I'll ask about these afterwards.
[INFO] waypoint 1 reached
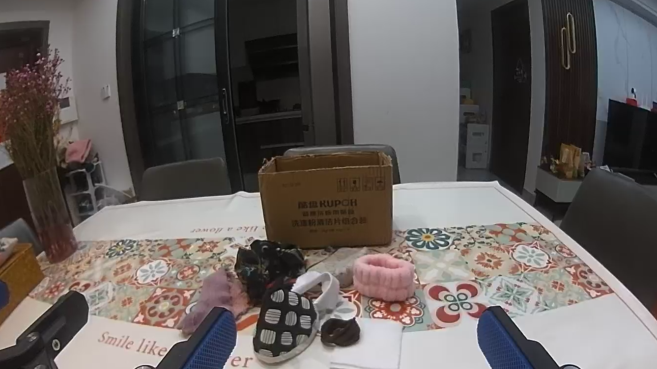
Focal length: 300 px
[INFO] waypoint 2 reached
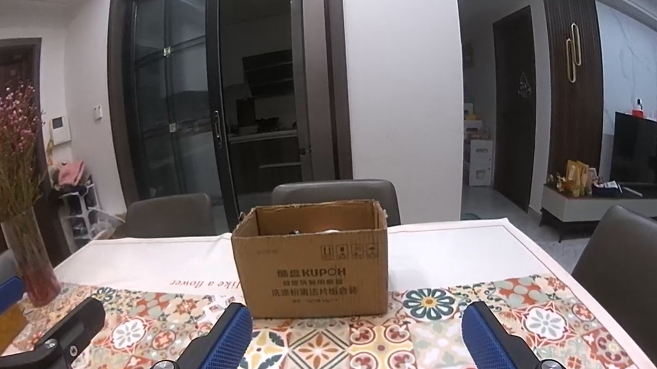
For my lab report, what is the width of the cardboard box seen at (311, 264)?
~9.1 inches
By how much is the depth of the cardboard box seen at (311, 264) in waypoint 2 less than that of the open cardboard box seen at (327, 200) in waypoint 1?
3.4 inches
